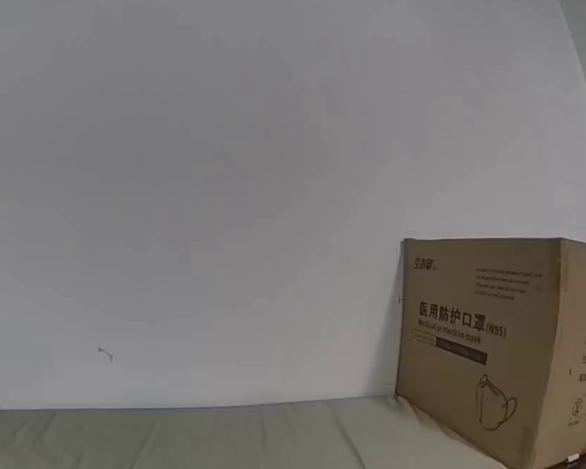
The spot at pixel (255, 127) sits 117.6 centimetres from the camera.
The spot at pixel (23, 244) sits 92.4 centimetres from the camera.
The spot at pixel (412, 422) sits 102.6 centimetres from the camera.
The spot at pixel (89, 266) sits 98.6 centimetres from the camera.
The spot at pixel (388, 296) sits 130.0 centimetres from the camera.
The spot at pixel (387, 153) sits 132.4 centimetres from the camera.
